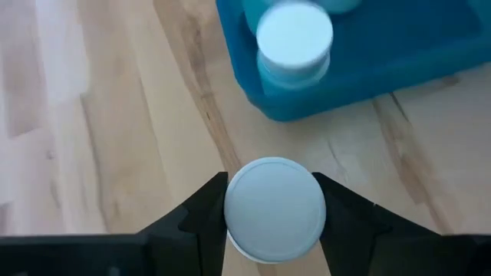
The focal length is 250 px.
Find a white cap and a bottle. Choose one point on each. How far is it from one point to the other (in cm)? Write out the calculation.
White cap: at (275, 204), depth ≈ 8.5 cm
Bottle: at (295, 25), depth ≈ 11.8 cm
Gap across the image ≈ 7.8 cm
Depth gap = 11.8 - 8.5 = 3.3 cm
Straight-line distance = sqrt(gap across the image^2 + depth gap^2) = sqrt(7.8^2 + 3.3^2) = 8.5 cm
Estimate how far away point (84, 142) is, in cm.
20.5
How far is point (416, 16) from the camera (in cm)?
18.6
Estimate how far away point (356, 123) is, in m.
0.175
